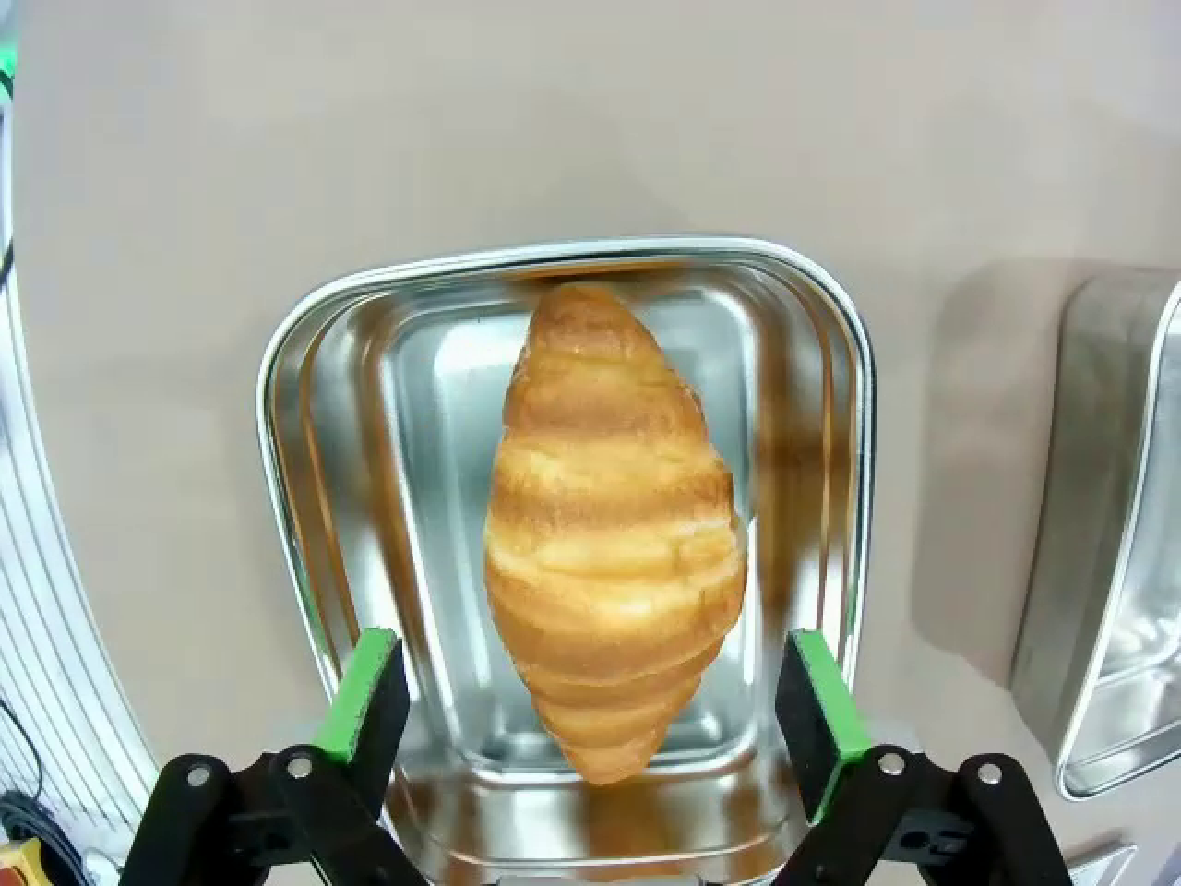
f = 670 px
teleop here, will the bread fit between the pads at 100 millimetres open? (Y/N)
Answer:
Y
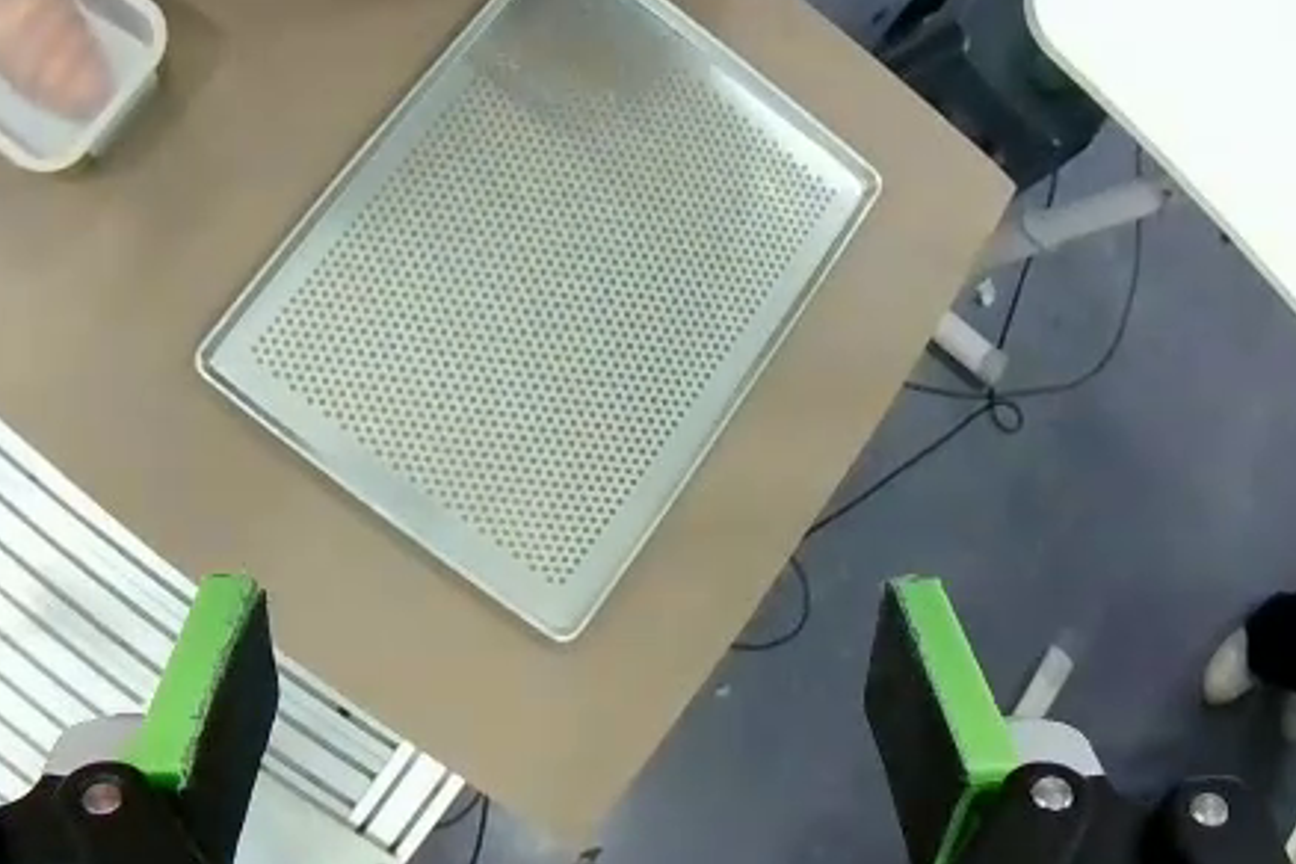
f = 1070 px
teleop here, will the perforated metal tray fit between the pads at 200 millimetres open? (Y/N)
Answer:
N
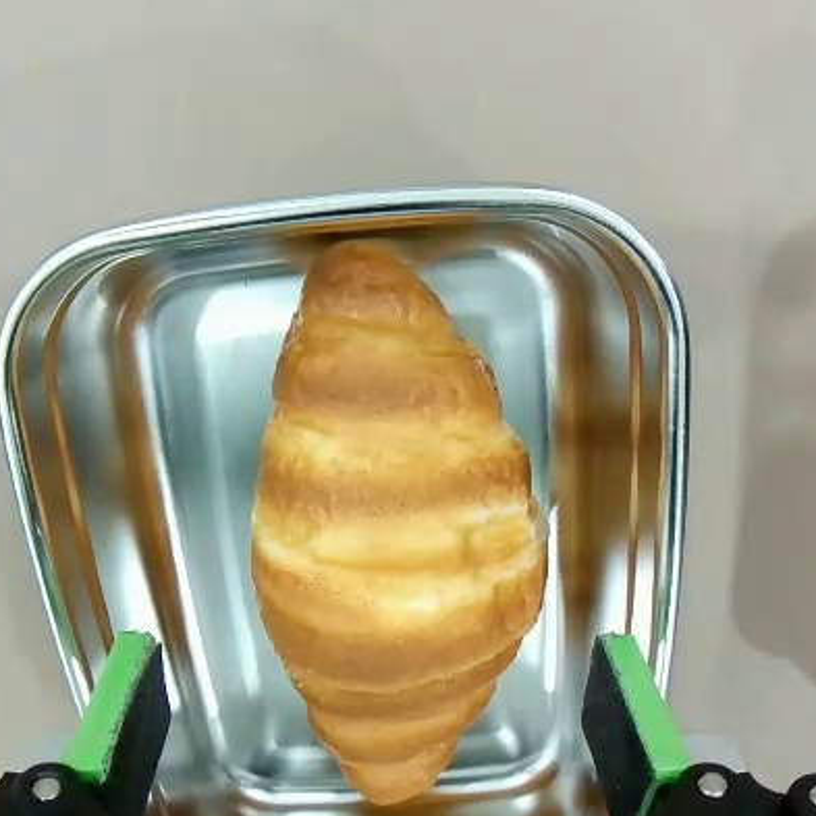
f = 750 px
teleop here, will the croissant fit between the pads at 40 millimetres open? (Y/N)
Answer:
N
